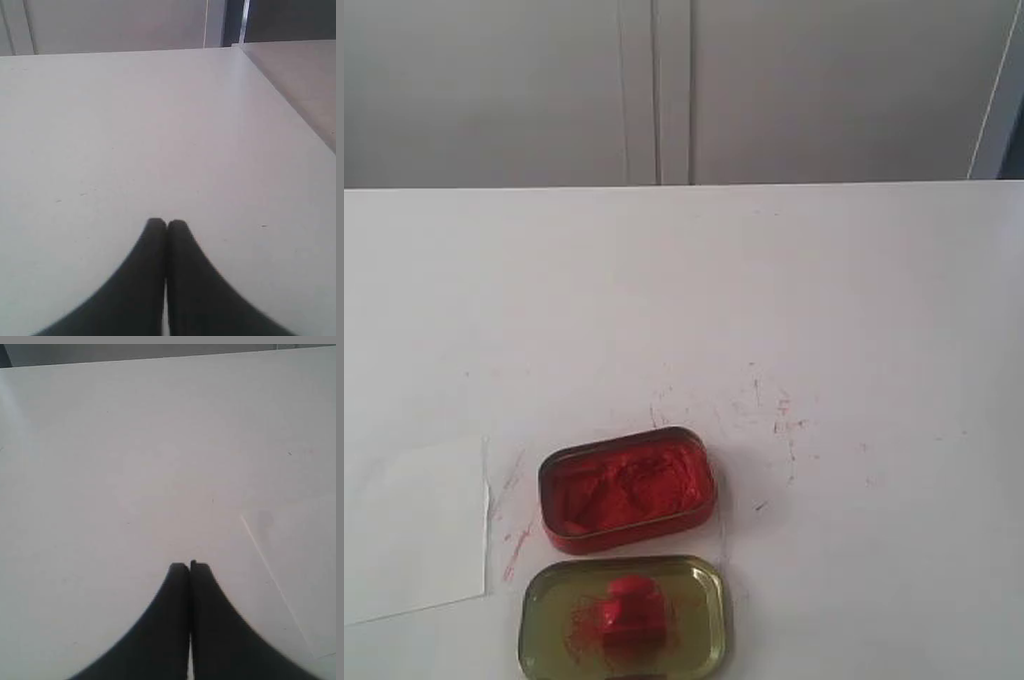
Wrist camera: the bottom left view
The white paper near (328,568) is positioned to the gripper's right.
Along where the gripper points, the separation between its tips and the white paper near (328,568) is 0.139 metres.
